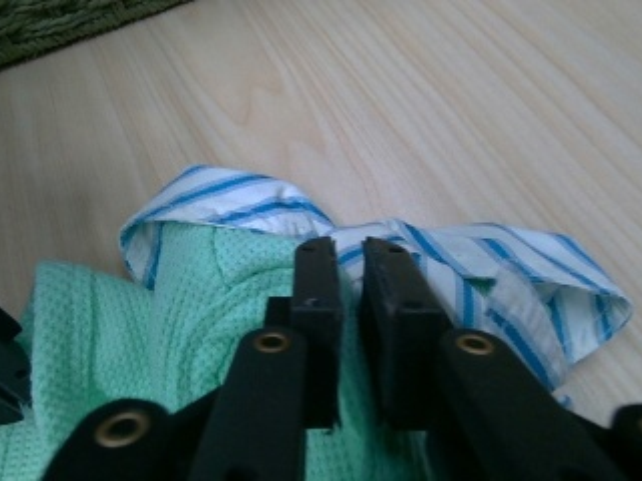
the spot at (402,73) observed depth ... 19.6 centimeters
the green cloth at (181,309) vs the spot at (598,331) nearer camera ... the green cloth at (181,309)
sensor-to-spot at (410,159) distance ... 17.5 centimeters
distance from camera to the spot at (586,403) ... 13.2 centimeters
closer: the spot at (490,147) or the spot at (338,311) ... the spot at (338,311)
